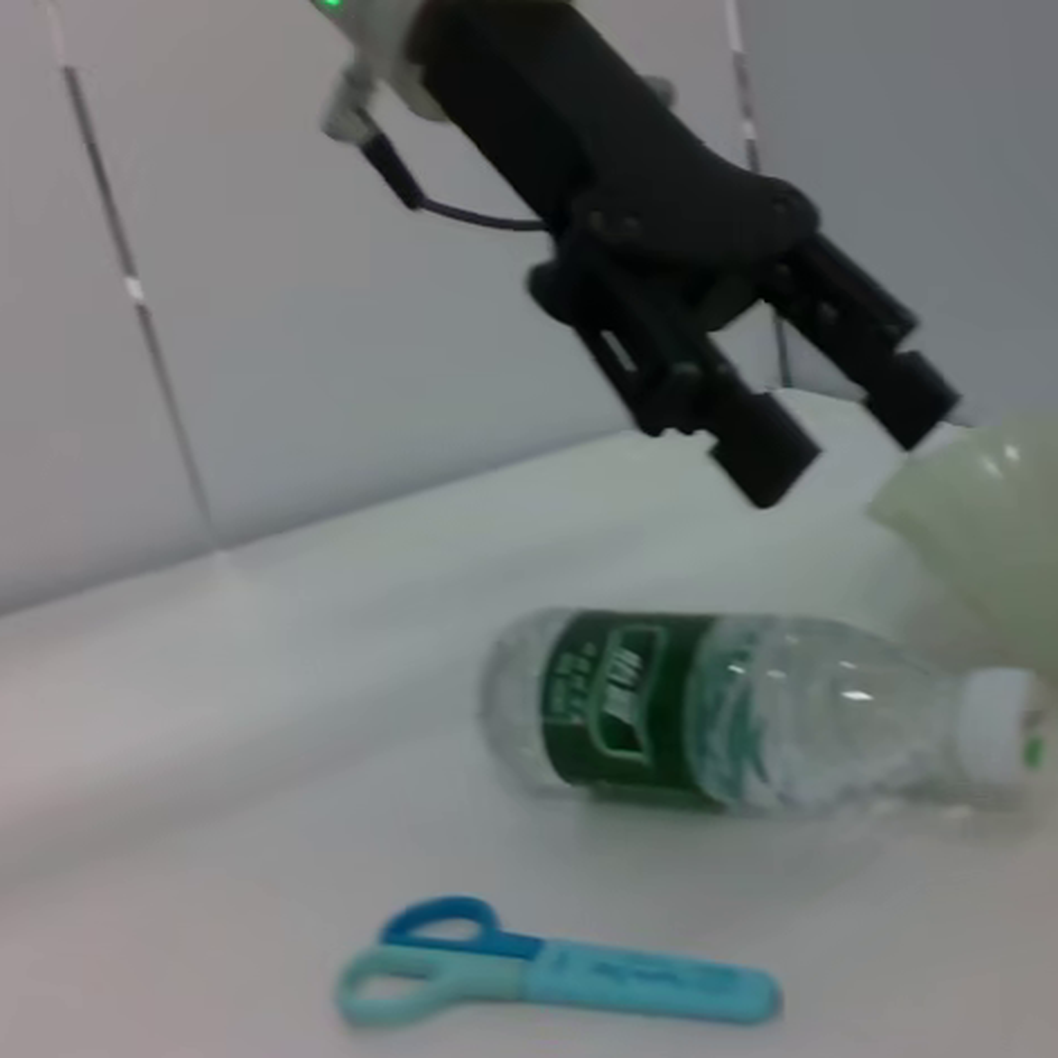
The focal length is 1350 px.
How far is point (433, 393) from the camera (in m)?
0.88
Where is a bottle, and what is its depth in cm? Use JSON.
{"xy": [763, 716], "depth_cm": 40.1}
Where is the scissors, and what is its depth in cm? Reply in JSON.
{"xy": [494, 964], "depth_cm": 36.5}
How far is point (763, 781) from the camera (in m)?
0.41
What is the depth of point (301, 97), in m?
0.80
